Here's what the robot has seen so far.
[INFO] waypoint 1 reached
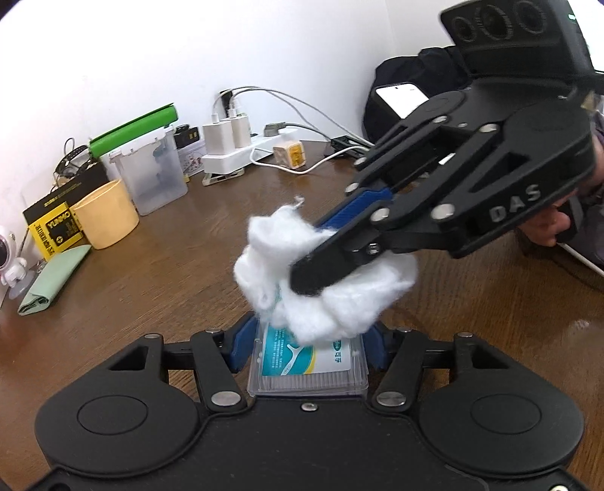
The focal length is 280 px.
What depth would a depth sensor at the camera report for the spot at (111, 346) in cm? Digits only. 17.3
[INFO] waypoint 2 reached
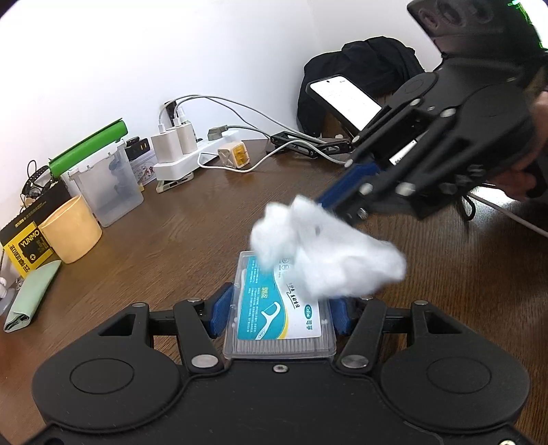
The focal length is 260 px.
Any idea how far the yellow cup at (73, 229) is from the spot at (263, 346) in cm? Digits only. 34.5
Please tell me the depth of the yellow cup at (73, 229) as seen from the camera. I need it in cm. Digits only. 27.8
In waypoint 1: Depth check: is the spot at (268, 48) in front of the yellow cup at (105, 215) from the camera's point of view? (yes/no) No.
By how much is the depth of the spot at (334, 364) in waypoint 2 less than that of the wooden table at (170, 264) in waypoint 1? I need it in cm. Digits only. 19.5
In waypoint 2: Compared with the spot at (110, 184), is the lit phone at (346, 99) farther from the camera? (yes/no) No.
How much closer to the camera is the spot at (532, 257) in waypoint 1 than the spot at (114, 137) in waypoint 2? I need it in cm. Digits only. 15.7
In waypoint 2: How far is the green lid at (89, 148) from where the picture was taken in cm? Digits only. 29.9
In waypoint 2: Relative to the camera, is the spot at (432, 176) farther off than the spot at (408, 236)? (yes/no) No.
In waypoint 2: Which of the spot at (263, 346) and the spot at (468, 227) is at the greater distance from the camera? spot at (468, 227)
